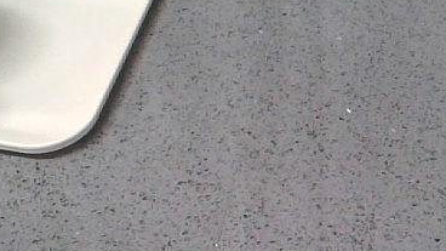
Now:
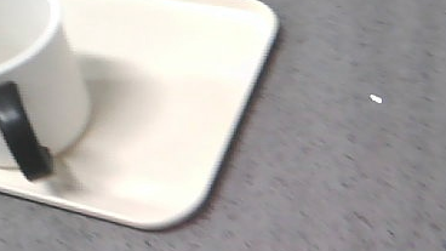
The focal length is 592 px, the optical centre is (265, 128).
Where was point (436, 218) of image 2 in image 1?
[314, 127]
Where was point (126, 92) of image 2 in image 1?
[11, 34]
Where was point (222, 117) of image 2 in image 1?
[112, 52]
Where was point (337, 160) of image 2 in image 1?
[224, 85]
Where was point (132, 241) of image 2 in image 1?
[21, 167]
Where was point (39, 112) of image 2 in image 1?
out of view
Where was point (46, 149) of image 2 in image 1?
out of view
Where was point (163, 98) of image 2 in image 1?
[51, 38]
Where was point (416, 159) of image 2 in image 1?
[296, 80]
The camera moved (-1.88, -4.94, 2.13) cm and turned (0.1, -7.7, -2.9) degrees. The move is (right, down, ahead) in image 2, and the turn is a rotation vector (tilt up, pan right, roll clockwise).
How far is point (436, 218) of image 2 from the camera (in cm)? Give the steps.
In image 1: (314, 127)
Lens distortion: small
Corrected for the turn = (314, 127) rotated by (-0.1, 7.7, 2.9) degrees = (395, 133)
Shift in y = 133 - 218 = -85 px
Pixels from centre = 133 - 128 = 5 px
Depth = (focal length * move down - pixels from centre * move ahead) / shift = (592 * (-4.94) - 5 * 2.13) / (-85) = (-2924.48 - 10.65) / (-85) = -2935.13 / (-85) = 34.5 cm
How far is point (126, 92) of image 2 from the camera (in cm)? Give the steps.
In image 1: (11, 34)
Lens distortion: small
Corrected for the turn = (11, 34) rotated by (-0.1, 7.7, 2.9) degrees = (105, 29)
Shift in y = 29 - 92 = -63 px
Pixels from centre = 29 - 128 = -99 px
Depth = (focal length * move down - pixels from centre * move ahead) / shift = (592 * (-4.94) - (-99) * 2.13) / (-63) = (-2924.48 - (-210.87)) / (-63) = -2713.61 / (-63) = 43.1 cm
